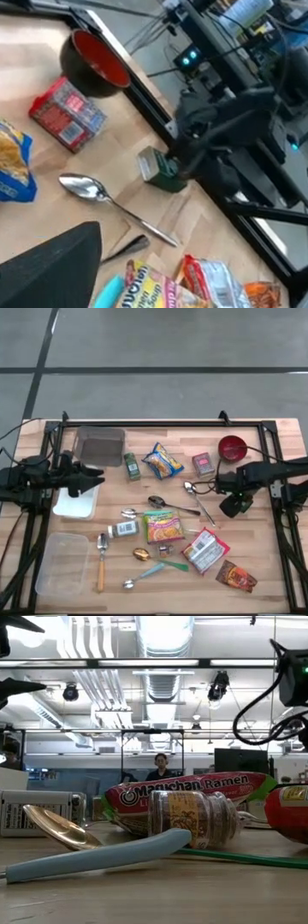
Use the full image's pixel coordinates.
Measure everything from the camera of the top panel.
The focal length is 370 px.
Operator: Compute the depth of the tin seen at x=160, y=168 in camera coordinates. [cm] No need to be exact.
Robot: About 59 cm
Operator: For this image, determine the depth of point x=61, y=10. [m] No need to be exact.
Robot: About 0.71 m
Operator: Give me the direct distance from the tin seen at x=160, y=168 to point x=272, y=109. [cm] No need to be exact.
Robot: About 22 cm
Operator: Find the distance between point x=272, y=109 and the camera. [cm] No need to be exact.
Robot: About 44 cm
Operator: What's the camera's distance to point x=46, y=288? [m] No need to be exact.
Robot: About 0.08 m
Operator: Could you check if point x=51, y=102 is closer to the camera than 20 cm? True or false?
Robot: False
